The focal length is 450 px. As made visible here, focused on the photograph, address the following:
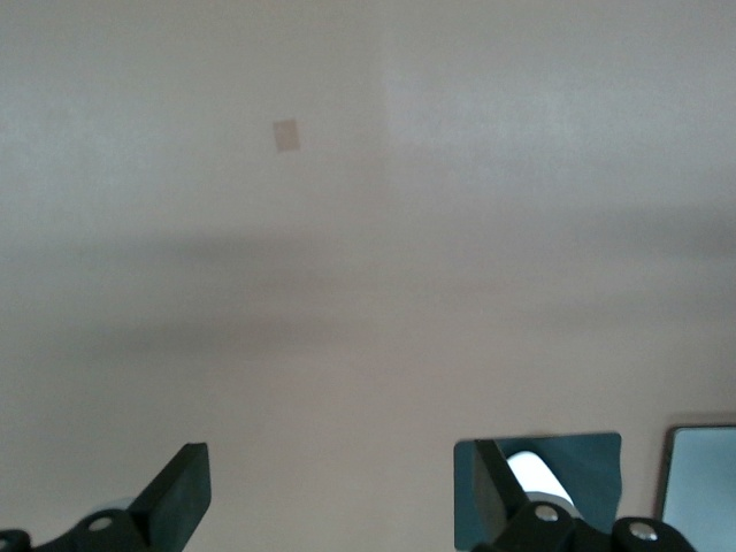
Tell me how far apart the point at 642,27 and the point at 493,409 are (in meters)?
0.43

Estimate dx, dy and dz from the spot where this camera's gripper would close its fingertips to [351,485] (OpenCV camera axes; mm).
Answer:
(-14, 186, 374)

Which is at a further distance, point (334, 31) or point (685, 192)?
point (685, 192)

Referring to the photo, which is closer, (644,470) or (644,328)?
(644,328)

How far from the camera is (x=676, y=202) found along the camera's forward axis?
471 mm

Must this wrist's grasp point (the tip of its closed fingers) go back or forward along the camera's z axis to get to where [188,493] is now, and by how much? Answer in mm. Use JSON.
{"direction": "back", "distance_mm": 31}

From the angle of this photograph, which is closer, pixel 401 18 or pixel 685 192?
pixel 401 18

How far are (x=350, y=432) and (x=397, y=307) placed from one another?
0.16 metres

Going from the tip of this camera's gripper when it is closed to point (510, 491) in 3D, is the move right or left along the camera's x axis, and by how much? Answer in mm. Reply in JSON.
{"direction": "right", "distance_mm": 46}

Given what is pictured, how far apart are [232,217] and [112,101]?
159 millimetres

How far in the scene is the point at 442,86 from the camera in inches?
17.30

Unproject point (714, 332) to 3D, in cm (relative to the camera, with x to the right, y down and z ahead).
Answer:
(39.3, 5.9, 50.5)

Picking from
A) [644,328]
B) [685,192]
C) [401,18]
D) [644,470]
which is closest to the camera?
[401,18]

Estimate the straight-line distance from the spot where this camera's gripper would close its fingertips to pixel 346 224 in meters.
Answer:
0.33

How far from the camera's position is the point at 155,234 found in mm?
465

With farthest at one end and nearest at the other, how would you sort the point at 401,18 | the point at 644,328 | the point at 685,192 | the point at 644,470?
the point at 644,470, the point at 644,328, the point at 685,192, the point at 401,18

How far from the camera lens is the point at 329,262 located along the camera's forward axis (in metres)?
0.48

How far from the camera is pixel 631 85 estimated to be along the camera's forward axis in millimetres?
444

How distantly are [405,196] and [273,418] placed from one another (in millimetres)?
293

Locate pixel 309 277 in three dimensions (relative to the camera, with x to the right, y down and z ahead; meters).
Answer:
(-0.066, -0.004, 0.479)

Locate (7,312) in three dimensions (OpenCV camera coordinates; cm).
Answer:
(-39.5, 3.4, 47.9)

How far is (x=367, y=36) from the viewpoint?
0.43m

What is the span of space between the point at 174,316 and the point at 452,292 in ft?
1.00

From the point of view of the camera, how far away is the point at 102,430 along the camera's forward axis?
513 mm

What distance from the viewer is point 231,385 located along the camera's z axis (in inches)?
19.86

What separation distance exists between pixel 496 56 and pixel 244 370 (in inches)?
16.61

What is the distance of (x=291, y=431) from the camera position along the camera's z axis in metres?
0.52
